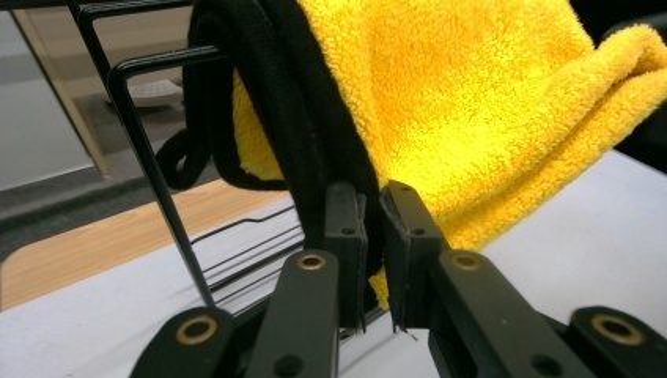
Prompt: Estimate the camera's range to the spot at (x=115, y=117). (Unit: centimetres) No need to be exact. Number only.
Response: 155

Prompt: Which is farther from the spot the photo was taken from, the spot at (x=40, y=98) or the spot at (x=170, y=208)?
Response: spot at (x=40, y=98)

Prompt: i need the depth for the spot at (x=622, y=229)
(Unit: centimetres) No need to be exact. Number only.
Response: 42

